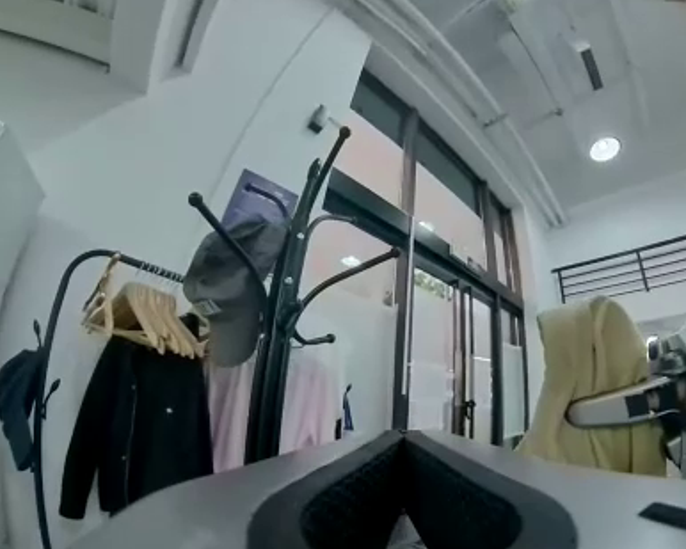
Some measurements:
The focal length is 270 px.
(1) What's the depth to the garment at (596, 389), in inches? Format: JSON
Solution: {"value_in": 6.4}
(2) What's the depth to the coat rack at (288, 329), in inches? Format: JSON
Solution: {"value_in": 17.6}
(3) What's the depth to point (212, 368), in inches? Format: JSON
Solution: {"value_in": 34.9}
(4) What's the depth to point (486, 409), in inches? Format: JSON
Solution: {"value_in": 89.5}
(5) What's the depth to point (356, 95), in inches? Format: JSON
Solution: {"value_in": 98.7}
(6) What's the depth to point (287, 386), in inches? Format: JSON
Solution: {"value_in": 35.5}
